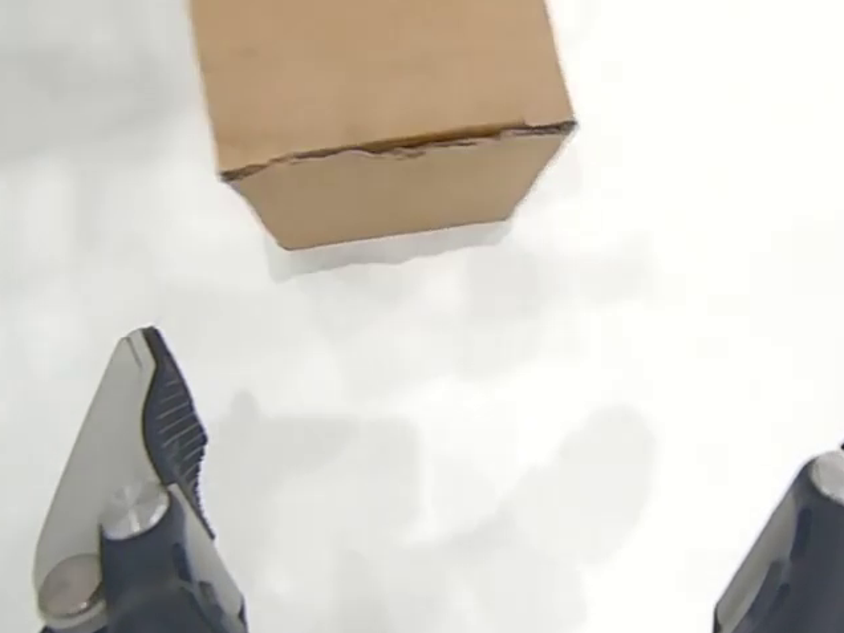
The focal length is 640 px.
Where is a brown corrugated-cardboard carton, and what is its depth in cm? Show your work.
Location: (374, 45)
Edge pixels: (198, 54), (544, 5)
Size in pixels = sqrt((544 - 198)**2 + (54 - 5)**2) = 349 px
Real size ~ 7.8 cm
Distance from the camera = focal length * real size / size in pixels = 640 * 7.8 / 349 = 14.3 cm
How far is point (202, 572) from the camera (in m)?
0.079
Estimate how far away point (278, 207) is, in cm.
16.4
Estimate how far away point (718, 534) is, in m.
0.228
